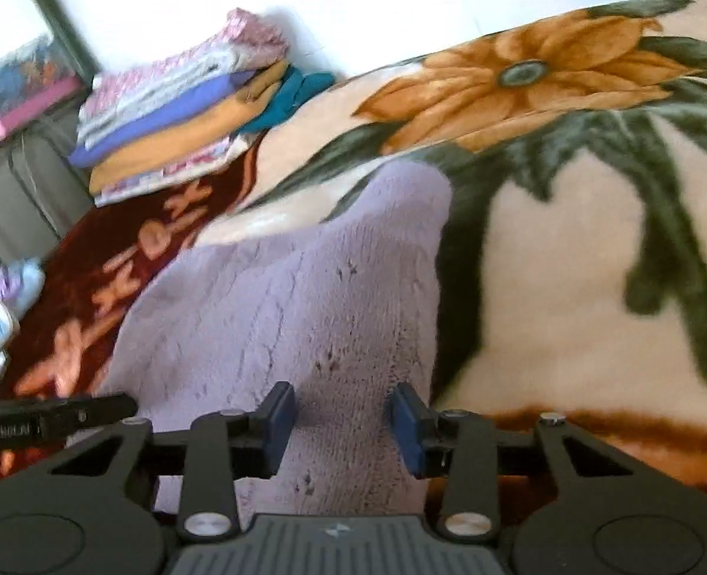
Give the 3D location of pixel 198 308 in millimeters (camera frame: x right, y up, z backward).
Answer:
(-102, -14, -280)

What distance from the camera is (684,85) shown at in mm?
322

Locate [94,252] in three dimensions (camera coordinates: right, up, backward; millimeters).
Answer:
(-439, 61, -658)

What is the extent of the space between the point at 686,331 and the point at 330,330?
180mm

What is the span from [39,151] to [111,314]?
0.59 meters

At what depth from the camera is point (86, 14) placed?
2.631 feet

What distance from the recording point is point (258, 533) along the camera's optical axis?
0.05m

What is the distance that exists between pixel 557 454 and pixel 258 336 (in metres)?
0.17

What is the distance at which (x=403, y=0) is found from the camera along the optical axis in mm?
746

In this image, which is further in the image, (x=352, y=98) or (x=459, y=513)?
(x=352, y=98)

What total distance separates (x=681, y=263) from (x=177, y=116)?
79.2 cm

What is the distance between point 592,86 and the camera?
0.44 meters

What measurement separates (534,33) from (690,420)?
0.63 m

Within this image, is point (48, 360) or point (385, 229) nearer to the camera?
point (385, 229)

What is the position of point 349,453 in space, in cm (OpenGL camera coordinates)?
(-0.1, -6.2, -15.9)

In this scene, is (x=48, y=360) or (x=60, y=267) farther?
(x=60, y=267)

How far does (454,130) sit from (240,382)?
1.379 ft

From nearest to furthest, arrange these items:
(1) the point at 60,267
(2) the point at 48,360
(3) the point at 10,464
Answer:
(3) the point at 10,464, (2) the point at 48,360, (1) the point at 60,267

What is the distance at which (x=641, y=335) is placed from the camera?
0.19 metres

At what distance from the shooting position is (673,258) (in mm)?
201

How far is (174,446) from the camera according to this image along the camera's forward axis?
0.09m

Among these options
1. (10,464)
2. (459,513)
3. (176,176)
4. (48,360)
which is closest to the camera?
(459,513)

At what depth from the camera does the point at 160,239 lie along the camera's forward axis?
0.60m
